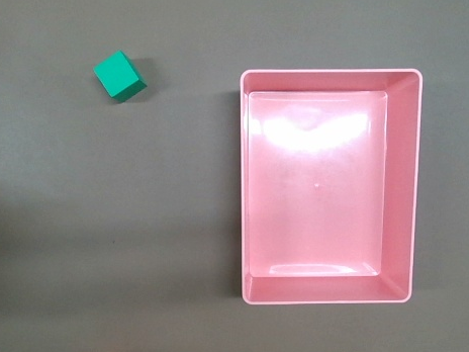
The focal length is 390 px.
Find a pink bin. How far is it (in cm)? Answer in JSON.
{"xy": [331, 137], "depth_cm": 62.0}
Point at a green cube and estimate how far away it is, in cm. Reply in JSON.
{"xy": [117, 75], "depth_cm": 56.0}
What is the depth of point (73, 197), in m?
0.635
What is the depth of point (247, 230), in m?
0.643
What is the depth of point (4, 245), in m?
0.648
